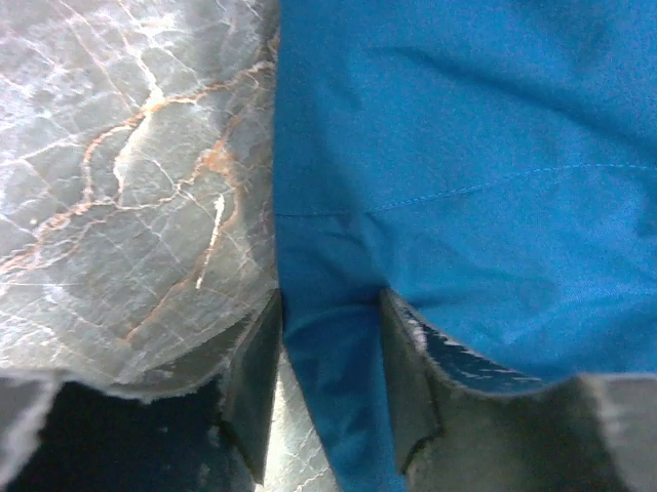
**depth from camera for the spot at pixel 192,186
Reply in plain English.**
It's about 13.7 cm away.

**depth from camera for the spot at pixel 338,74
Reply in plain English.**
It's about 13.9 cm away.

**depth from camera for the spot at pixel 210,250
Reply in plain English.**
It's about 14.1 cm away.

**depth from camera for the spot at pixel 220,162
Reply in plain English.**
It's about 14.2 cm away.

